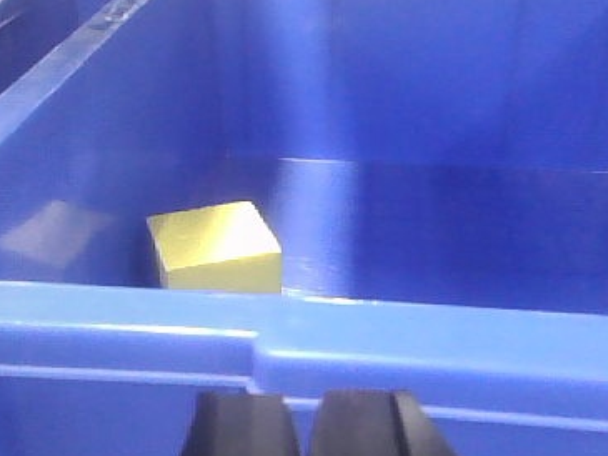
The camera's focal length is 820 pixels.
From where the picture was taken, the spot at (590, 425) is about one hundred seventy-eight millimetres away.
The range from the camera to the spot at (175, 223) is four hundred forty-two millimetres.
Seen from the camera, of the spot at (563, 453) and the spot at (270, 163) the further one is the spot at (270, 163).
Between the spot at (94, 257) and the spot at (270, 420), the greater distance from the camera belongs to the spot at (94, 257).
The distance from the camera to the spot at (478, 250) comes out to five hundred forty-one millimetres.
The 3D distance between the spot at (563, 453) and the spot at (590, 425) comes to seventeen millimetres.
